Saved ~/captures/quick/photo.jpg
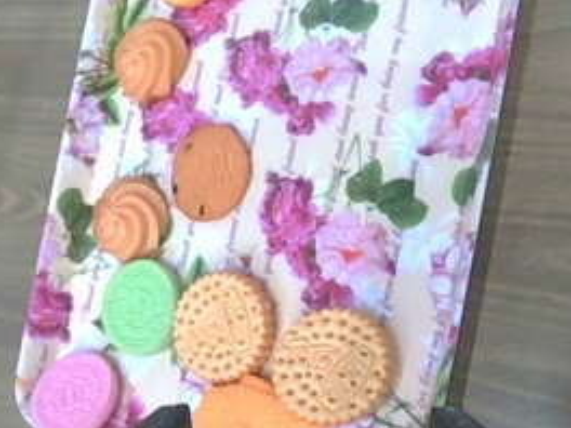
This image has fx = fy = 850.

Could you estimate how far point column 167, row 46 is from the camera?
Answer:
about 404 millimetres
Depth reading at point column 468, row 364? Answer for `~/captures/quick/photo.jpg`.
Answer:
about 316 millimetres
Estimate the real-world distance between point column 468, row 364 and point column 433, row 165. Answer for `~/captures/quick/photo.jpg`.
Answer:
about 79 millimetres
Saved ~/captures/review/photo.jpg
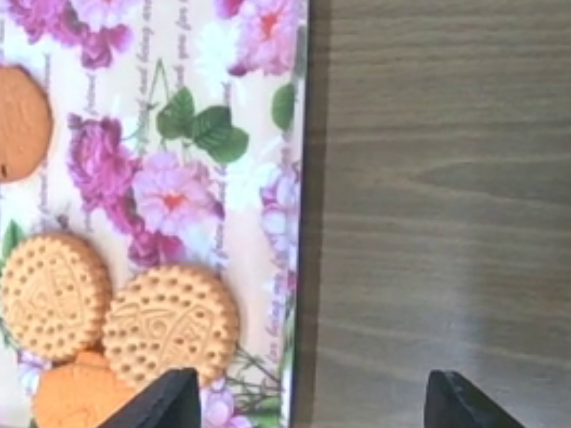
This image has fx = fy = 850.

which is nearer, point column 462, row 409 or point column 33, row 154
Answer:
point column 462, row 409
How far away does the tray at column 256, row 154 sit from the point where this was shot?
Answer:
about 297 millimetres
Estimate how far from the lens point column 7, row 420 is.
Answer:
about 338 millimetres
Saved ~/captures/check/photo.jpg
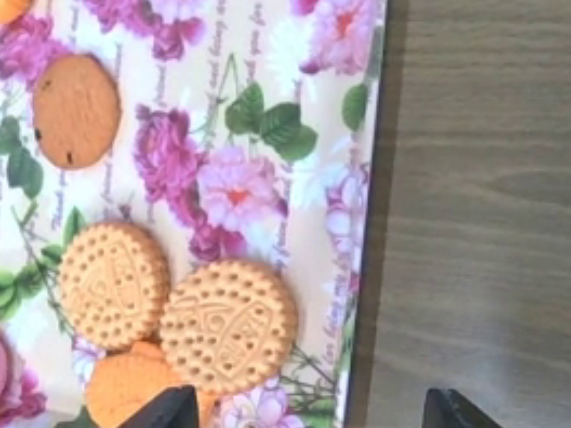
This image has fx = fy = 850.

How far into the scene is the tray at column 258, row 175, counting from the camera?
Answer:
about 305 millimetres
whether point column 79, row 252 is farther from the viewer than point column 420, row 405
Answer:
yep
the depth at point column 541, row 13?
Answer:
about 270 millimetres
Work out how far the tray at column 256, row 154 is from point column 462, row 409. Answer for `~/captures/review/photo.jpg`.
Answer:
about 181 millimetres
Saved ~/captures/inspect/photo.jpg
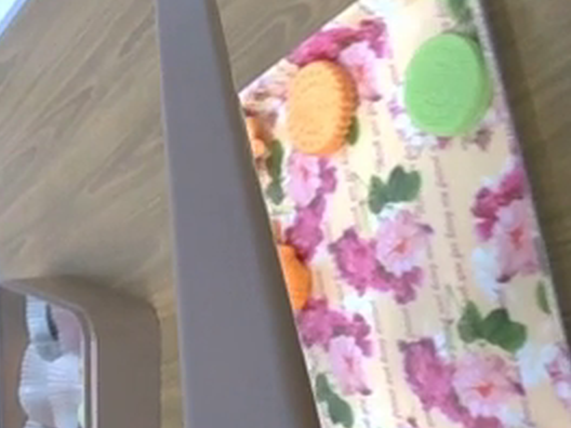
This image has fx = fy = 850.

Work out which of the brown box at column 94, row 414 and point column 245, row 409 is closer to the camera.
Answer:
point column 245, row 409
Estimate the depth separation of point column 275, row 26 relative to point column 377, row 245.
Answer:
about 69 millimetres
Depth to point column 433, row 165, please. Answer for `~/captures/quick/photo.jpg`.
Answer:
about 337 millimetres
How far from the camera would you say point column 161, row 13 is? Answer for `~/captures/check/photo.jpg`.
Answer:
about 328 millimetres
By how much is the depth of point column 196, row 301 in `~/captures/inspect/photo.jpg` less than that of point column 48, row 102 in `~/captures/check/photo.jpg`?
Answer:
245 millimetres
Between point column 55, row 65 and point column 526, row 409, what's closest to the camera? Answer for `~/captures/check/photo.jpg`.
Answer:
point column 526, row 409
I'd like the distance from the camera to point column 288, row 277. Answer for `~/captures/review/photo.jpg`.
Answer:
about 277 millimetres
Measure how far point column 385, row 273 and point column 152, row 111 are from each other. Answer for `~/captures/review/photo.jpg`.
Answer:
about 105 millimetres
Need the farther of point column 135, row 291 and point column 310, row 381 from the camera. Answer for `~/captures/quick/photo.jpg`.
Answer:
point column 135, row 291
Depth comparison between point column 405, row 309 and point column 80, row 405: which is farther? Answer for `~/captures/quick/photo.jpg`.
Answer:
point column 80, row 405
